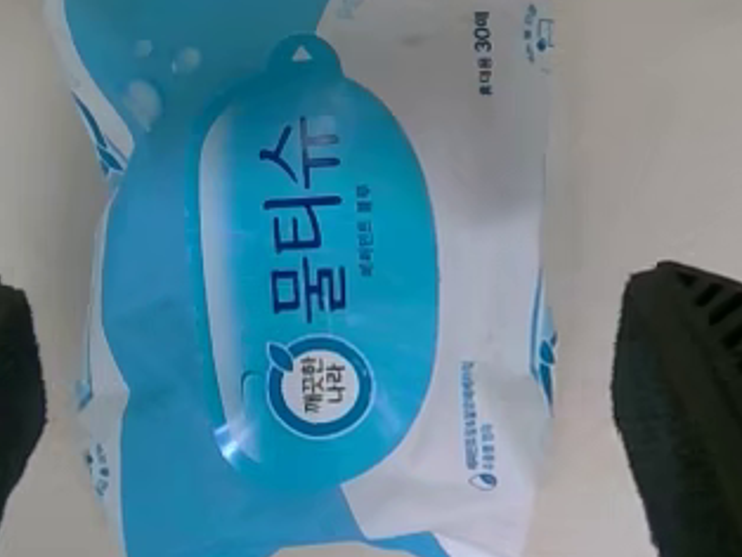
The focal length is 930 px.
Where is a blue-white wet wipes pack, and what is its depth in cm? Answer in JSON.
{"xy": [310, 74], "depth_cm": 14.7}
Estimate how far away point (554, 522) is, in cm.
21.9
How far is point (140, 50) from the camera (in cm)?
14.9
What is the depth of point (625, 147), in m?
0.204
